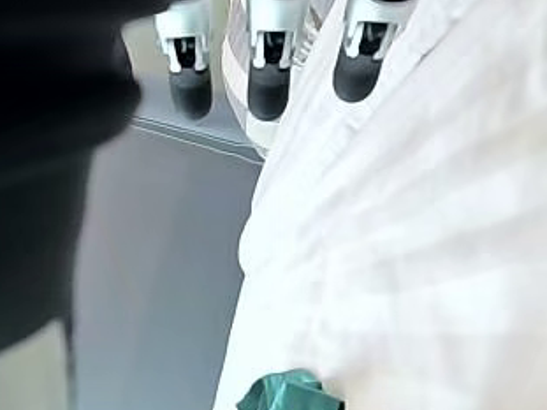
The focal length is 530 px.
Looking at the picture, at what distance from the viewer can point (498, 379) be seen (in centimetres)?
30.3

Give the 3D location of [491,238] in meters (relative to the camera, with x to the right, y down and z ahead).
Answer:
(0.129, 0.020, 0.344)

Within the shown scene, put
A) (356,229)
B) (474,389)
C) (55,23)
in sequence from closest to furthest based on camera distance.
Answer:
(55,23) < (474,389) < (356,229)

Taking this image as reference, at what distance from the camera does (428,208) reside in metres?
0.441

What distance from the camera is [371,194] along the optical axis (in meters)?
0.569

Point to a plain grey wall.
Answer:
(155, 312)

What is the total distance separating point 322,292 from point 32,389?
0.586 meters

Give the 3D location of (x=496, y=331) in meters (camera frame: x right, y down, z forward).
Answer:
(0.120, 0.069, 0.315)

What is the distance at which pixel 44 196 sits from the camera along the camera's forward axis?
2.27 inches

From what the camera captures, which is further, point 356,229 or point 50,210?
point 356,229

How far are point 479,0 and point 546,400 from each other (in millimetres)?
320

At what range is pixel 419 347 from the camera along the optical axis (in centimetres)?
39.5

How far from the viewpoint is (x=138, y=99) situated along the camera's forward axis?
6.3 cm

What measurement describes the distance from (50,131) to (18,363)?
0.030 m

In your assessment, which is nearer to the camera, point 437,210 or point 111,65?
point 111,65

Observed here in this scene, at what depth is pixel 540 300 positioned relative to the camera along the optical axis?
288mm

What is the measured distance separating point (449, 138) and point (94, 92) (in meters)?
0.417

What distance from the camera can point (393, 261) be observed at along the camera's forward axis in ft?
1.549
